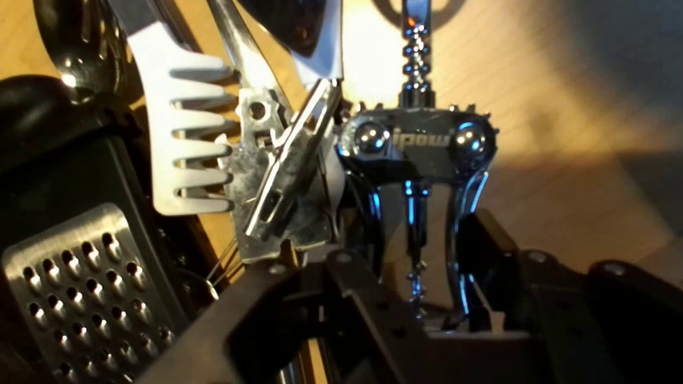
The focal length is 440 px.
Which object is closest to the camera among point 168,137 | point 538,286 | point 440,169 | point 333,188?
point 538,286

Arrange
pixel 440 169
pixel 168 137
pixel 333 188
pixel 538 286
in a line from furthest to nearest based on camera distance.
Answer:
1. pixel 333 188
2. pixel 168 137
3. pixel 440 169
4. pixel 538 286

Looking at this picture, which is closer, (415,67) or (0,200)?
(415,67)

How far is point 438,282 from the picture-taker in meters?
0.161

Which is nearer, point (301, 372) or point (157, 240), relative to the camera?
point (157, 240)

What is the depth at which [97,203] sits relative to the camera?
192mm

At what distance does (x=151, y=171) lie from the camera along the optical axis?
18.8 centimetres

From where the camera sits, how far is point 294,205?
0.207 m

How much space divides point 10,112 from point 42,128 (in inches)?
0.65

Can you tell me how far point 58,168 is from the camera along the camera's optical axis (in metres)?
0.193

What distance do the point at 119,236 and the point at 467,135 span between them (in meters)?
0.151

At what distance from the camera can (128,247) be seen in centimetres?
19.1

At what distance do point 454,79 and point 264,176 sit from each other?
100 mm

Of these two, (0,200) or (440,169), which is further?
(0,200)

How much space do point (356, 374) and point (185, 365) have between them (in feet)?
0.109

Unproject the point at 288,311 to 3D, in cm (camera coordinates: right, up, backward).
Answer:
(-1.4, -3.1, -11.4)

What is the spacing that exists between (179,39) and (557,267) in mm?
186

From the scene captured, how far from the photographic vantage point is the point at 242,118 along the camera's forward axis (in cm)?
20.4

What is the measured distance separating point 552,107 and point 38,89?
23.4cm

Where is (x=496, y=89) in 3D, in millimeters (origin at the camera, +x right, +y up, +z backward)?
(72, 48, -206)

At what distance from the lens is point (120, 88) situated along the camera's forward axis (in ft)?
0.720

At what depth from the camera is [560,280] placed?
0.115 m

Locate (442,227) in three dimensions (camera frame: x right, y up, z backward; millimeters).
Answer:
(36, -13, -159)
